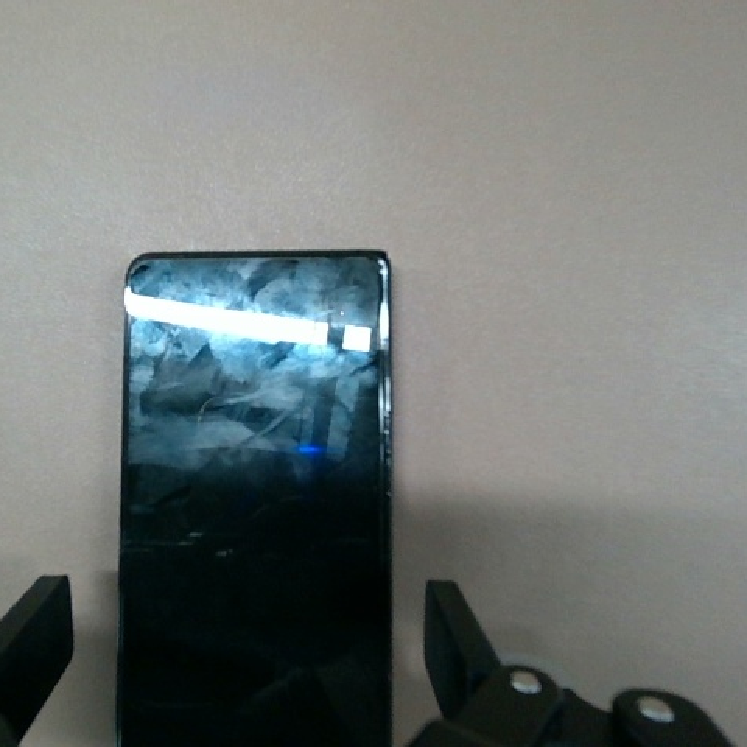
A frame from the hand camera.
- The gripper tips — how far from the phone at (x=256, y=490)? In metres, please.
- ~0.030 metres
